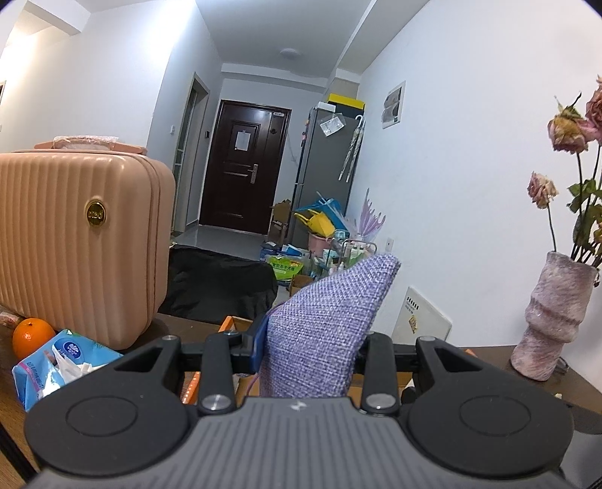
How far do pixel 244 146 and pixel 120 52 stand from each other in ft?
8.389

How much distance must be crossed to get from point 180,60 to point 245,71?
177.4 centimetres

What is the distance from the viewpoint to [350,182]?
9.151ft

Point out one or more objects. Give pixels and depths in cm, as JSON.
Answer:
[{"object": "purple pouch", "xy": [324, 320], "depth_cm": 10.6}]

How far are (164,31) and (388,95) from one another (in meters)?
2.150

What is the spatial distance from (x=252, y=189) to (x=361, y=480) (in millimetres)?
4512

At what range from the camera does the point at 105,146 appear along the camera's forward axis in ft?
0.863

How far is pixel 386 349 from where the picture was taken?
0.090 meters

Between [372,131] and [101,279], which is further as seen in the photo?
[372,131]

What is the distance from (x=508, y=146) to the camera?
749 millimetres

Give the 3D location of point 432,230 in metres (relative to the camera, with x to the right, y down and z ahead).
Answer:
(0.639, -0.101, 1.246)

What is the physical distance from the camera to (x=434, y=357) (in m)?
0.080

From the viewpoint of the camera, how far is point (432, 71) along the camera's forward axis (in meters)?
1.304

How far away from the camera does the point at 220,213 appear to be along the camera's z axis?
4.423 m

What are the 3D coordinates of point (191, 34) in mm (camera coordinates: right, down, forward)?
(-1131, -2271, 2129)

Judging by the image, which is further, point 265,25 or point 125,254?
point 265,25

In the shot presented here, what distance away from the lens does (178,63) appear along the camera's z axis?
2.122m
